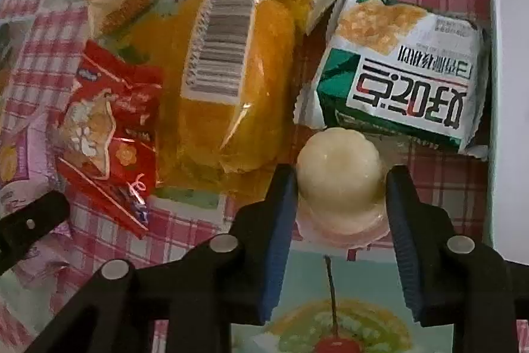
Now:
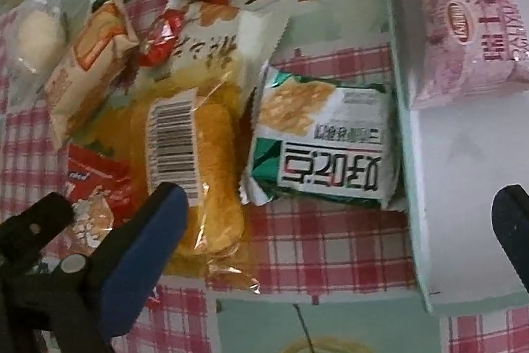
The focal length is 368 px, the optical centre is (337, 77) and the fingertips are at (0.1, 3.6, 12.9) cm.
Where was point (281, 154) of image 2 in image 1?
[356, 70]
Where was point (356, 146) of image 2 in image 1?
[441, 77]
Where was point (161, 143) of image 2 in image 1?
[212, 28]
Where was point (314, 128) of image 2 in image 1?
[399, 49]
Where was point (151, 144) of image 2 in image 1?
[200, 27]
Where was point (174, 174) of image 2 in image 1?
[216, 64]
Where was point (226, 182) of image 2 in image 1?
[275, 88]
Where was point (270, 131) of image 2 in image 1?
[348, 44]
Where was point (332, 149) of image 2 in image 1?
[414, 75]
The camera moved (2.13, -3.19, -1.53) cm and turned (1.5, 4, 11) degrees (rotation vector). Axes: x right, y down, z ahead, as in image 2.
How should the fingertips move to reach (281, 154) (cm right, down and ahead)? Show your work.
Same point in image 1: (356, 70)
Lens distortion: small
Without the rotation = (356, 70) rotated by (-1.5, -4, -11) degrees = (330, 79)
Disparity in y = 79 − 154 = -75 px
Pixels from centre = 79 − 77 = 2 px
Depth = (focal length × move down − pixels from centre × move ahead) ÷ disparity = (368 × (-3.19) − 2 × (-1.53)) ÷ (-75) = (-1173.92 − (-3.06)) ÷ (-75) = -1170.86 ÷ (-75) = 15.6 cm
Right of the camera = (x − centre x) × depth ÷ focal length = (281 − 337) × 15.6 ÷ 368 = -2.4 cm
Down from the camera = (y − centre y) × depth ÷ focal length = (154 − 77) × 15.6 ÷ 368 = 3.3 cm
Offset = (right, down, depth) − fingertips = (-2.4, 3.3, 15.6) − (0.1, 3.6, 12.9) = (-2.5, -0.3, 2.7) cm
If I closed now, would that point be between the fingertips? no
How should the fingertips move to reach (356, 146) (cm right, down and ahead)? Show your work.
Same point in image 1: (441, 77)
Lens distortion: small
Without the rotation = (441, 77) rotated by (-1.5, -4, -11) degrees = (413, 69)
Disparity in y = 69 − 146 = -77 px
Pixels from centre = 69 − 77 = -8 px
Depth = (focal length × move down − pixels from centre × move ahead) ÷ disparity = (368 × (-3.19) − (-8) × (-1.53)) ÷ (-77) = (-1173.92 − 12.24) ÷ (-77) = -1186.16 ÷ (-77) = 15.4 cm
Right of the camera = (x − centre x) × depth ÷ focal length = (356 − 337) × 15.4 ÷ 368 = 0.8 cm
Down from the camera = (y − centre y) × depth ÷ focal length = (146 − 77) × 15.4 ÷ 368 = 2.9 cm
Offset = (right, down, depth) − fingertips = (0.8, 2.9, 15.4) − (0.1, 3.6, 12.9) = (0.7, -0.7, 2.5) cm
If I closed now, would that point be between the fingertips? no
